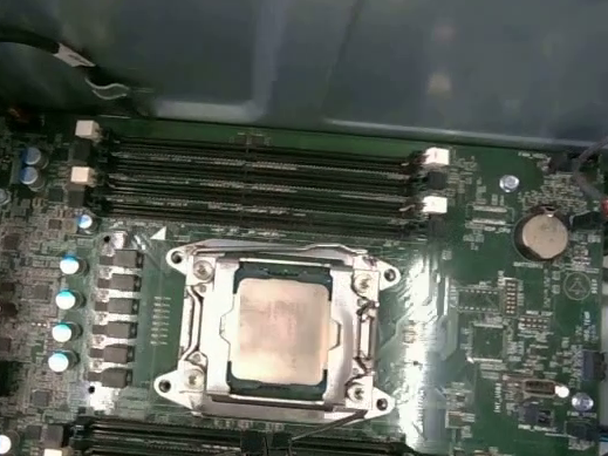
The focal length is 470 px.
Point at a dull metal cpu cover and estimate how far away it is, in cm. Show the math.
Pixel: (206, 329)
Opposite edges: (181, 325), (376, 336)
Apparent size = √((376 − 181)² + (336 − 325)²) = 195 px
True size ≈ 8.3 cm
Distance = focal length × true size ÷ apparent size = 470 × 8.3 ÷ 195 = 20.0 cm
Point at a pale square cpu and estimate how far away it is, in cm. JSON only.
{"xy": [275, 327], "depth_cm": 19.5}
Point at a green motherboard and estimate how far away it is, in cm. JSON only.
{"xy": [475, 317], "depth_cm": 20.4}
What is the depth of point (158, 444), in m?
0.20
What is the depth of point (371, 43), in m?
0.15
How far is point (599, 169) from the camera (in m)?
0.21
